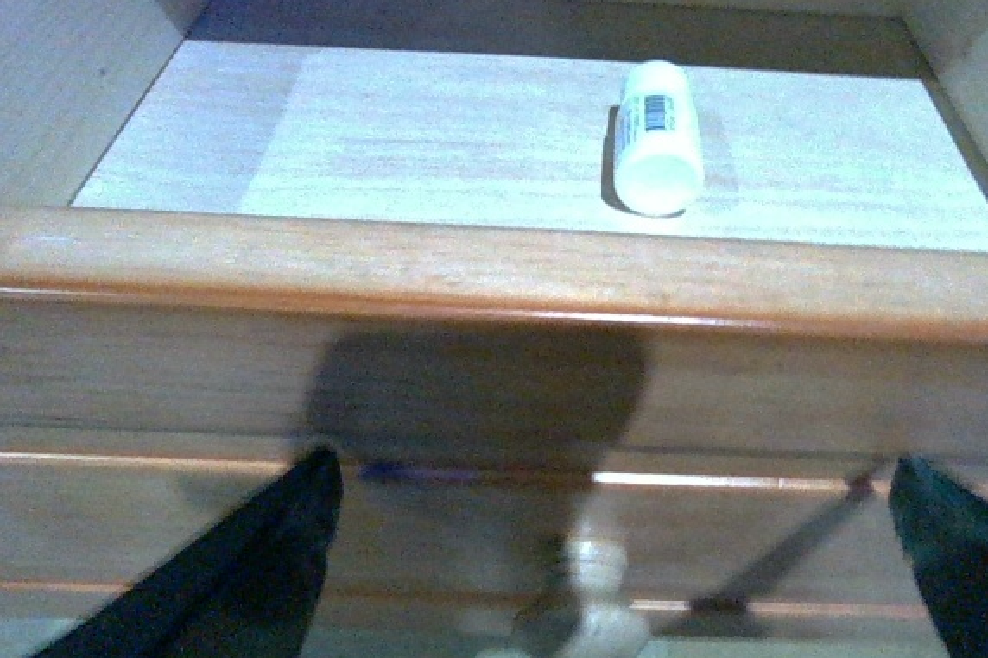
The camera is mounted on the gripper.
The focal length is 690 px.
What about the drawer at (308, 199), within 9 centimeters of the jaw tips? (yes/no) No
